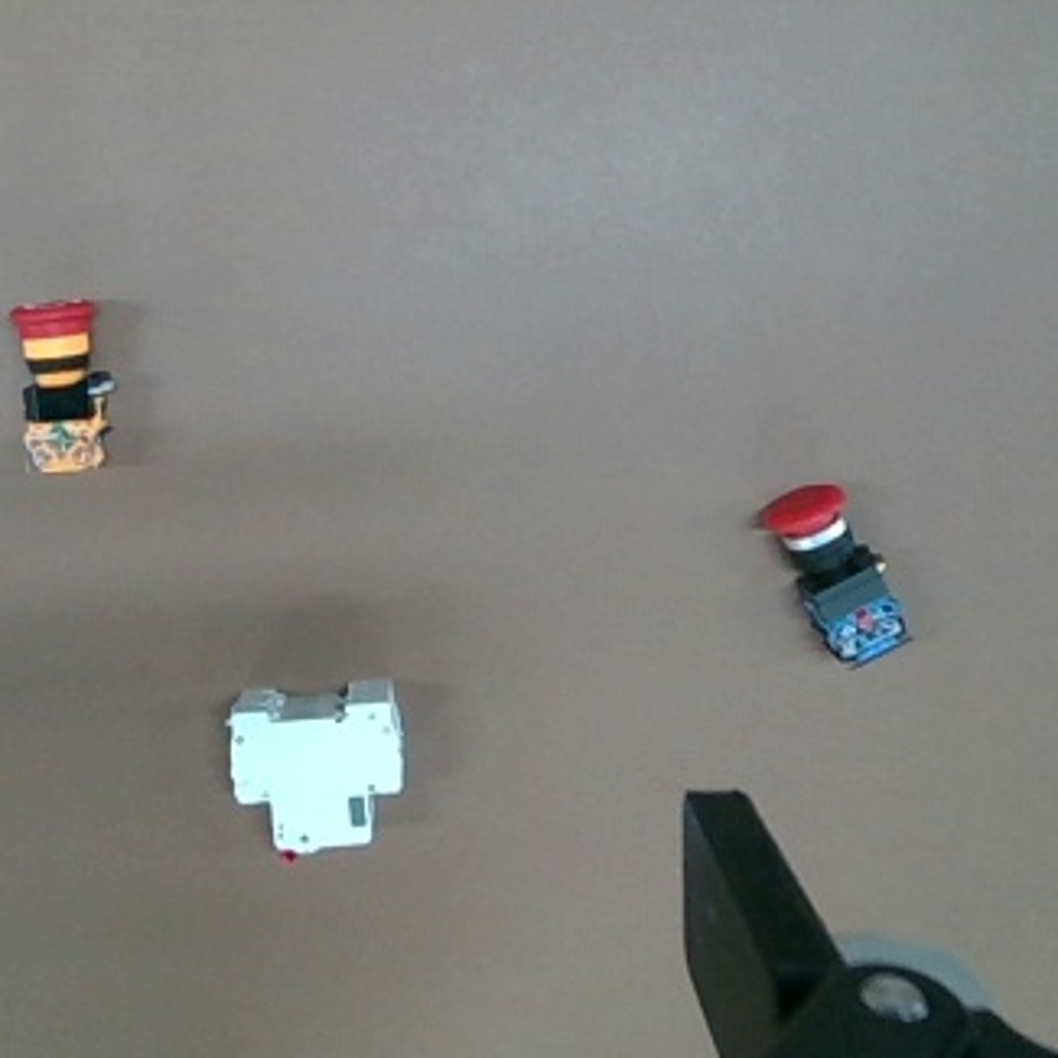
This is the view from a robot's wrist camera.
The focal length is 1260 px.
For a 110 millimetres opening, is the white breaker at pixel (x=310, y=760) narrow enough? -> yes
